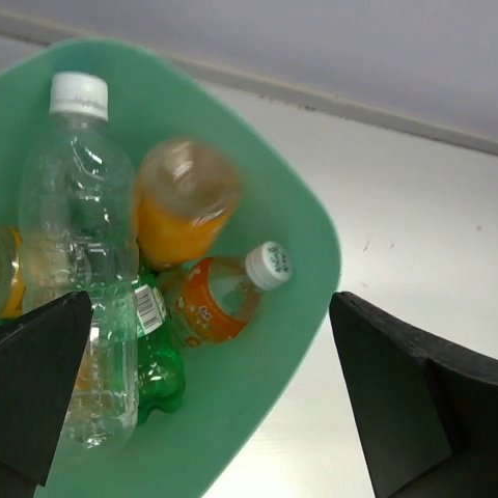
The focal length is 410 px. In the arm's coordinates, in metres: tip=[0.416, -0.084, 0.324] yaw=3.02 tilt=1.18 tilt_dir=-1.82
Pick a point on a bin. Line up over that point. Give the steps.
Bin: pixel (305, 259)
Going straight down, the gripper lands at: (154, 330)
Gap right in the image ≈ 0.082 m
Gap up in the image ≈ 0.039 m
Image right, in the arm's axes = (cos(yaw), sin(yaw)) = (cos(3.02), sin(3.02)) = (-0.993, 0.121)
Image up, in the arm's axes = (-sin(yaw), cos(yaw)) = (-0.121, -0.993)
Move = gap right × image right + gap up × image up = 0.082 × (-0.993, 0.121) + 0.039 × (-0.121, -0.993) = (-0.086, -0.029) m
New position = tip + move = (0.416, -0.084) + (-0.086, -0.029) = (0.330, -0.113) m
Length of the move = √((-0.086)² + (-0.029)²) = 0.091 m
Lined up before the move (within 0.02 m)? 0.091 ≥ 0.02, so no
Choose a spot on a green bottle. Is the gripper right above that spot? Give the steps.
Green bottle: pixel (158, 368)
Going straight down, the gripper lands at: (154, 330)
Gap right in the image ≈ 0.006 m
Gap up in the image ≈ -0.025 m
Image right, in the arm's axes = (cos(yaw), sin(yaw)) = (cos(3.02), sin(3.02)) = (-0.993, 0.121)
Image up, in the arm's axes = (-sin(yaw), cos(yaw)) = (-0.121, -0.993)
Move = gap right × image right + gap up × image up = 0.006 × (-0.993, 0.121) + (-0.025) × (-0.121, -0.993) = (-0.003, 0.026) m
New position = tip + move = (0.416, -0.084) + (-0.003, 0.026) = (0.413, -0.058) m
Length of the move = √((-0.003)² + 0.026²) = 0.026 m
Lined up (within 0.02 m)? 0.026 ≥ 0.02, so no
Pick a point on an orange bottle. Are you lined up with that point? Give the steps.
Orange bottle: pixel (181, 202)
Going straight down, the gripper lands at: (154, 330)
Gap right in the image ≈ 0.007 m
Gap up in the image ≈ 0.075 m
Image right, in the arm's axes = (cos(yaw), sin(yaw)) = (cos(3.02), sin(3.02)) = (-0.993, 0.121)
Image up, in the arm's axes = (-sin(yaw), cos(yaw)) = (-0.121, -0.993)
Move = gap right × image right + gap up × image up = 0.007 × (-0.993, 0.121) + 0.075 × (-0.121, -0.993) = (-0.016, -0.074) m
New position = tip + move = (0.416, -0.084) + (-0.016, -0.074) = (0.400, -0.158) m
Length of the move = √((-0.016)² + (-0.074)²) = 0.076 m
Lined up (within 0.02 m)? 0.076 ≥ 0.02, so no
